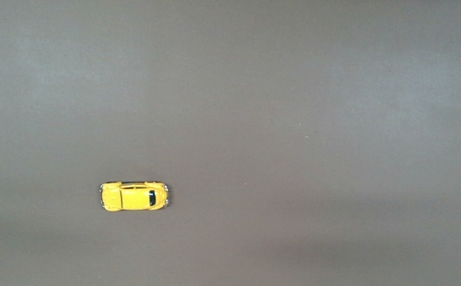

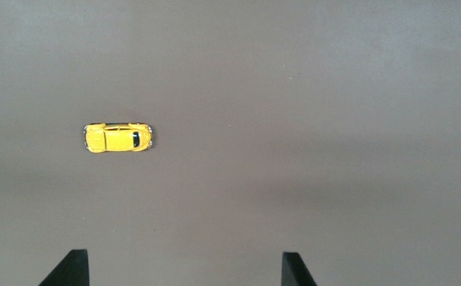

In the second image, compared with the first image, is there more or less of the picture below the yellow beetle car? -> More.
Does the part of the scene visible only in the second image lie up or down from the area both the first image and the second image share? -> Down.
